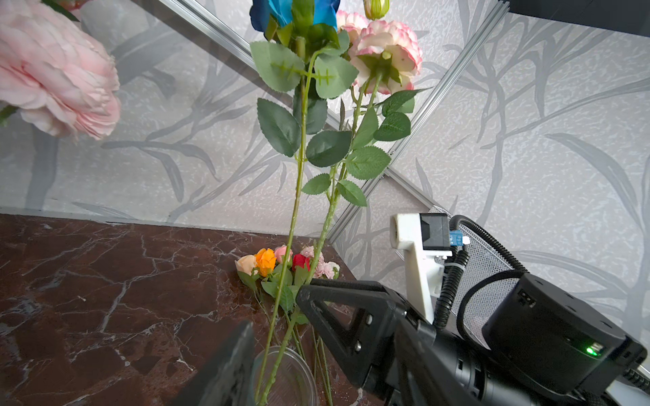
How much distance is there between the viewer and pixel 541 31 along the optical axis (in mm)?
662

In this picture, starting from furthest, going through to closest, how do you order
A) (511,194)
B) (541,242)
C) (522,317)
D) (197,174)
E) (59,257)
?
(511,194)
(541,242)
(197,174)
(59,257)
(522,317)

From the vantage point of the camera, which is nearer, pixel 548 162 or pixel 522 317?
pixel 522 317

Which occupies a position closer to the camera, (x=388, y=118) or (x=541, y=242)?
(x=388, y=118)

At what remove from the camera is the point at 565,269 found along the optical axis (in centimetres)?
56.0

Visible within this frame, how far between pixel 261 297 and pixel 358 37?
491mm

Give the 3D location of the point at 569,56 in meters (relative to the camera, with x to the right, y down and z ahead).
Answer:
(0.664, -0.369, 0.616)

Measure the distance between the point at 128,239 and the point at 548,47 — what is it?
44.75 inches

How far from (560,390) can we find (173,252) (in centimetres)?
56.5

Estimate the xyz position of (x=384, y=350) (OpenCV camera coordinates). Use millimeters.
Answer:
(46, 105, 172)

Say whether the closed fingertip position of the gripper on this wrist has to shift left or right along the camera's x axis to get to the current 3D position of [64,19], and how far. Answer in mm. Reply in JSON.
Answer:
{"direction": "left", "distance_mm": 149}

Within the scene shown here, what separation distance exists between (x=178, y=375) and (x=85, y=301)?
165 millimetres

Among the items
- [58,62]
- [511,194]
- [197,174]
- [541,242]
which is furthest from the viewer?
[511,194]

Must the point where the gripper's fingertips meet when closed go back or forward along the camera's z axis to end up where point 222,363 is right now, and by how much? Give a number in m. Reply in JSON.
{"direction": "back", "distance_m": 0.024}

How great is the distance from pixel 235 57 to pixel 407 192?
2.163 ft

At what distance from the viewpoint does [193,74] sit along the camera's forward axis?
411mm

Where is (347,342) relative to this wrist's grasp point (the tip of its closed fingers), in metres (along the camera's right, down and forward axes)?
(0.020, 0.056, 0.091)

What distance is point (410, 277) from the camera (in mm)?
198

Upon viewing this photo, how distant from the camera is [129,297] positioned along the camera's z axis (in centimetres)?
36.1

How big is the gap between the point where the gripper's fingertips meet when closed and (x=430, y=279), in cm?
13.3

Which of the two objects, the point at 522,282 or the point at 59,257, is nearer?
the point at 522,282

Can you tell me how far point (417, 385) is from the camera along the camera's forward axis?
72mm

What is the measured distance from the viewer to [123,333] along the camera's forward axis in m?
0.323

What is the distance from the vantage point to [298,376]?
219 millimetres

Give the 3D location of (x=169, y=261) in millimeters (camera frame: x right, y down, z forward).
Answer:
(-304, 110, 448)

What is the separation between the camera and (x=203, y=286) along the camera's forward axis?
0.454 metres

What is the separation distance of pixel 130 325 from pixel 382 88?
46.1cm
